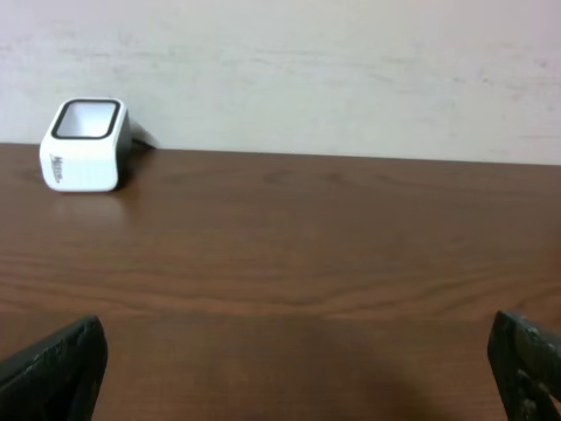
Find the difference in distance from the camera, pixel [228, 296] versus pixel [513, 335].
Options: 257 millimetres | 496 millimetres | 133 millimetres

257 millimetres

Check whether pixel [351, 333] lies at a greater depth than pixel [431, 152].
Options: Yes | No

No

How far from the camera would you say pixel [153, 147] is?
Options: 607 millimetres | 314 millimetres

607 millimetres

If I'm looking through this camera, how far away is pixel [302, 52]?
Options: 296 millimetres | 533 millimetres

533 millimetres

